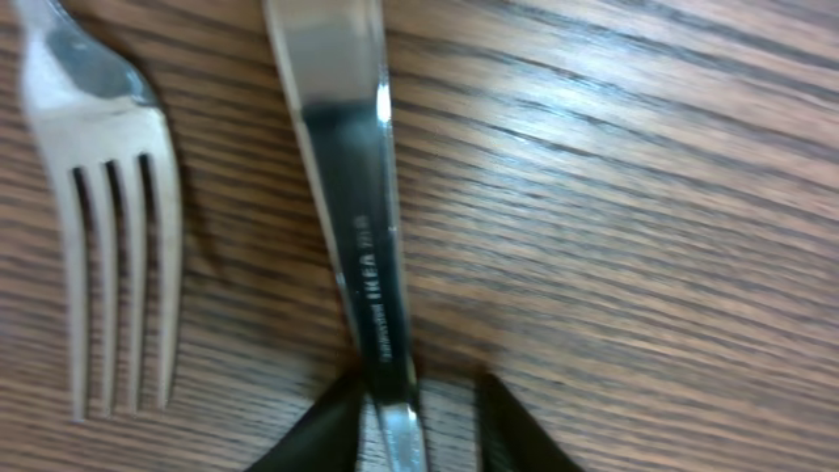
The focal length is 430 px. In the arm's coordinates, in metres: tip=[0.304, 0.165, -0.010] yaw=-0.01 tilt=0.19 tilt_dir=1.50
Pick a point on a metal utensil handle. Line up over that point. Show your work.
Metal utensil handle: pixel (344, 172)
Spot straight below the gripper: (416, 388)
Offset right in the picture: about -0.013 m
Offset up in the picture: about 0.048 m
Picture right, in the arm's axes = (cos(yaw), sin(yaw)) = (cos(-0.01), sin(-0.01)) = (1.000, -0.010)
Picture up, in the arm's axes = (-sin(yaw), cos(yaw)) = (0.010, 1.000)
Move = offset right * picture right + offset up * picture up = -0.013 * (1.000, -0.010) + 0.048 * (0.010, 1.000) = (-0.013, 0.048) m
Target = tip + move = (0.304, 0.165) + (-0.013, 0.048) = (0.291, 0.213) m
Distance to move = sqrt((-0.013)^2 + 0.048^2) = 0.050 m
Lined up to begin with (within 0.02 m)? 0.050 >= 0.02, so no
